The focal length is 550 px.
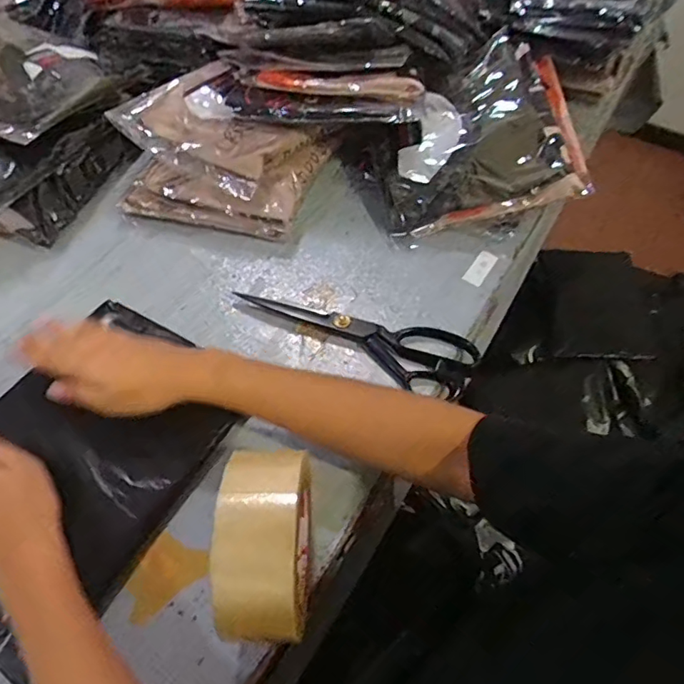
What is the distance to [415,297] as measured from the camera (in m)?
0.561

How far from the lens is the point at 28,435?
0.441 meters

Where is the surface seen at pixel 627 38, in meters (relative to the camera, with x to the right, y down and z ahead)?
(0.336, -0.357, 0.643)

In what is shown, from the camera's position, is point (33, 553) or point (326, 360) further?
point (326, 360)

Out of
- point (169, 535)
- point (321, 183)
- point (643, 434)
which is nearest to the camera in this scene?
point (169, 535)

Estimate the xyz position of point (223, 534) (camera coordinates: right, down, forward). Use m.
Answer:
(-0.069, 0.111, 0.315)

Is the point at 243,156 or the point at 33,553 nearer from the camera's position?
the point at 33,553

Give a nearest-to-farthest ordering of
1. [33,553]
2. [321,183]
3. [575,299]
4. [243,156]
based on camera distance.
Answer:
[33,553] < [243,156] < [321,183] < [575,299]

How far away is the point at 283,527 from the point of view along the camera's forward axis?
0.319 m

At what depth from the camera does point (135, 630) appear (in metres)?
0.389

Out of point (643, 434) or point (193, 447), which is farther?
point (643, 434)

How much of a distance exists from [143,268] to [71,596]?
352 millimetres

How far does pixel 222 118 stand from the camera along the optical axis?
61.7cm

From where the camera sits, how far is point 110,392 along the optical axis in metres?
0.429

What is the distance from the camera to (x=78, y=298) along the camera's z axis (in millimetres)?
577

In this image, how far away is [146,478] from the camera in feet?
1.437

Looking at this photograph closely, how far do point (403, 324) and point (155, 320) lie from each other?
253 millimetres

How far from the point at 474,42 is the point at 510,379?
2.061 feet

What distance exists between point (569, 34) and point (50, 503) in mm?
756

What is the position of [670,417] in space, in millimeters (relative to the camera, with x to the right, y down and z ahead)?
(604, 139, 1003)

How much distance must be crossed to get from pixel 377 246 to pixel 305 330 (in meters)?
0.140

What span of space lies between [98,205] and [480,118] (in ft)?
1.473

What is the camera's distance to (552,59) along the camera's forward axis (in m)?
0.727
